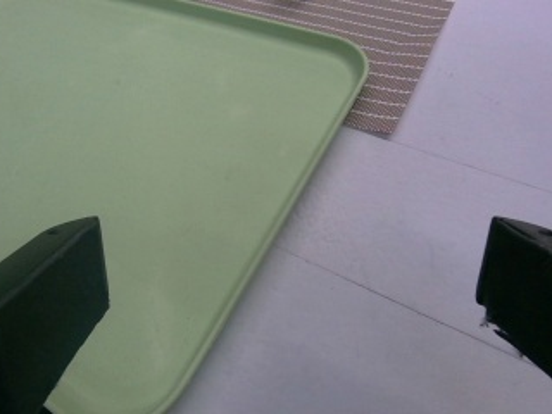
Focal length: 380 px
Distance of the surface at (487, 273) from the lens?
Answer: 9.2 centimeters
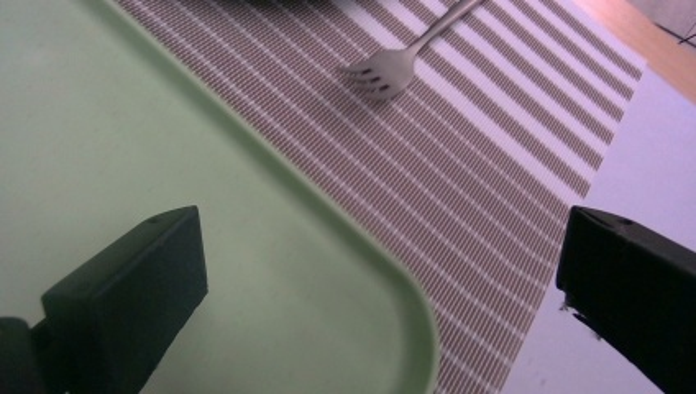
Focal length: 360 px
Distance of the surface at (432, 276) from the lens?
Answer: 14.7 centimeters
